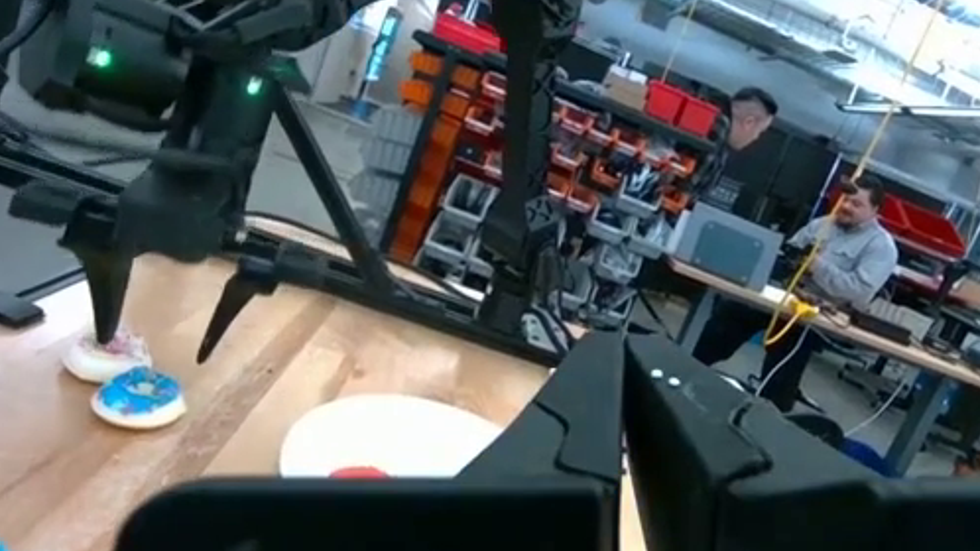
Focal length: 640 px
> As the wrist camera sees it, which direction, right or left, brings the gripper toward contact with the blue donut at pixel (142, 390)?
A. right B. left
B. left
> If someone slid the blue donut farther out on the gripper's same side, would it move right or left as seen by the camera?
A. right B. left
B. left
